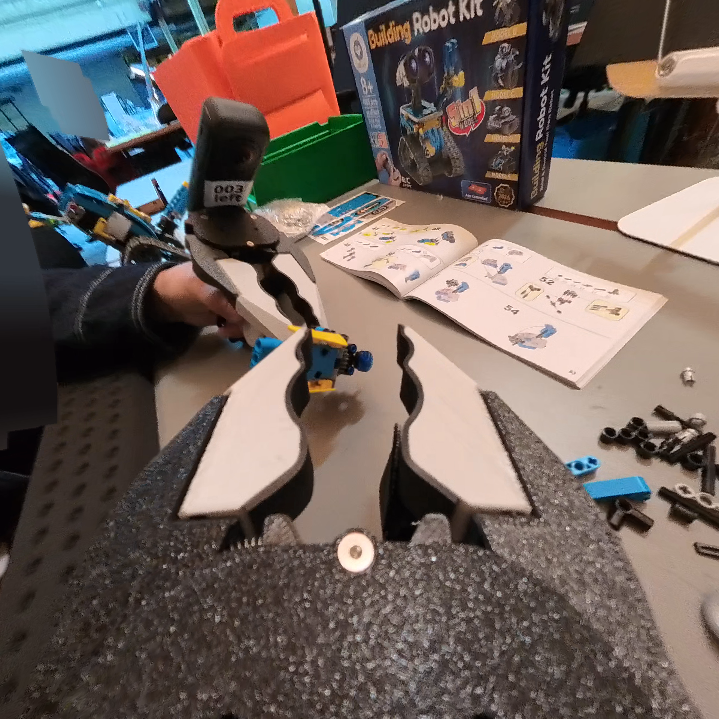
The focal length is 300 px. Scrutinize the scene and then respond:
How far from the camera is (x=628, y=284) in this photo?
269 millimetres

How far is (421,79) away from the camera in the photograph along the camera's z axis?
0.40 meters

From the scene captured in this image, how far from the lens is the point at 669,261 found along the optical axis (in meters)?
0.28

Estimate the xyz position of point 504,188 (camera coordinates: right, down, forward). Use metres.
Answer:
(0.192, -0.227, 0.401)

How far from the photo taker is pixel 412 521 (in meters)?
0.18

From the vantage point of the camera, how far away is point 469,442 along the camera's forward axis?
3.01 inches

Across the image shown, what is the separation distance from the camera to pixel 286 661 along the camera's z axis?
0.132ft

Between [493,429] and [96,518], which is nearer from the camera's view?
[493,429]

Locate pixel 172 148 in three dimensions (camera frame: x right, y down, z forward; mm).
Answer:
(-1522, -1711, 2450)

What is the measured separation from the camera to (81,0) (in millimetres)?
3862

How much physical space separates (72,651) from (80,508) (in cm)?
24.5

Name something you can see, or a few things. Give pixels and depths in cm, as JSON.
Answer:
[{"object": "grey table", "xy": [583, 202], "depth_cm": 38.2}, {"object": "open instruction booklet", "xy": [501, 296], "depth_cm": 28.7}]

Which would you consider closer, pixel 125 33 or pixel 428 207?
pixel 428 207

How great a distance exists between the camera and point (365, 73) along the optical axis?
18.49 inches

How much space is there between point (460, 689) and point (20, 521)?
328 millimetres

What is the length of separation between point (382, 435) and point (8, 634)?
242 mm

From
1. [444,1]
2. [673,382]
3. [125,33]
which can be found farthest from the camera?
[125,33]

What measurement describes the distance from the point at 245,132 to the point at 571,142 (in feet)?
6.98
